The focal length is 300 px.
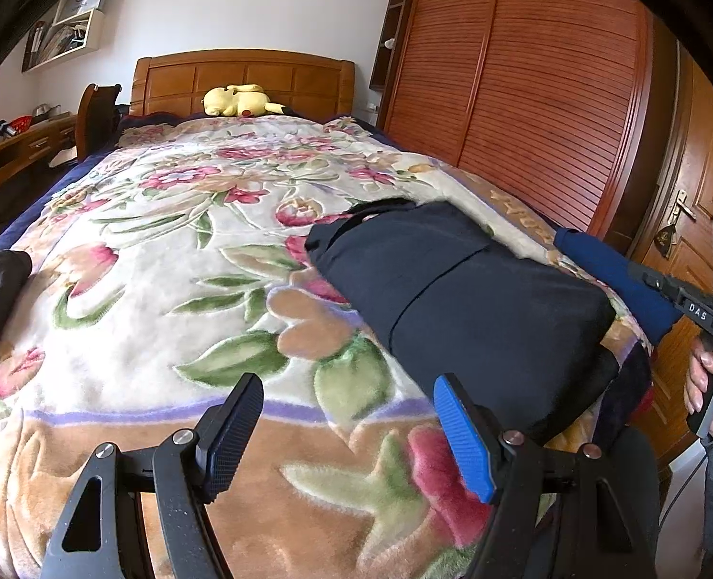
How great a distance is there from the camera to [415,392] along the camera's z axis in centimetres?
22.9

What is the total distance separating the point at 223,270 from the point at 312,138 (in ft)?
3.763

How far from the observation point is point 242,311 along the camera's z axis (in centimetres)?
27.6

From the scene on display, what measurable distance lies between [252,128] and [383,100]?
808mm

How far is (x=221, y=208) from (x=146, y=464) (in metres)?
0.493

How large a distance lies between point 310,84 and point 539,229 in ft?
5.526

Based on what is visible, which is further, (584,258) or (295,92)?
(295,92)

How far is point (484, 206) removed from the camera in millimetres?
698

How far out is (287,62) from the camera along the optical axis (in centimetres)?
143.1

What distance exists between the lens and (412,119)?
1.377 m

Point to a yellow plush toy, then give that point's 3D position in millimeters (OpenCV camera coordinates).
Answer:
[238,101], at (-633, -1040, 1277)

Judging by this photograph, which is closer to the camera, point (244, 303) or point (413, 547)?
point (413, 547)

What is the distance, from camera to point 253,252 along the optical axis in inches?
14.62

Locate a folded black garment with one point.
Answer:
(461, 289)

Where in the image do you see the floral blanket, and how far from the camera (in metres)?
(173, 270), 0.305 metres

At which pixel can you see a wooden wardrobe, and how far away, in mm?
(523,98), 774 mm

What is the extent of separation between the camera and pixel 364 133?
1455 mm

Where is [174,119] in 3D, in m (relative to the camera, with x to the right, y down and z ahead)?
(-0.948, -0.916, 1.149)

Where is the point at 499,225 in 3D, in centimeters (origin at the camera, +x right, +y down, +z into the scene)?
(34.7, -15.7, 64.5)

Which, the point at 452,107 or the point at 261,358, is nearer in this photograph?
the point at 261,358

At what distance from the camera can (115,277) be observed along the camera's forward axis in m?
0.273
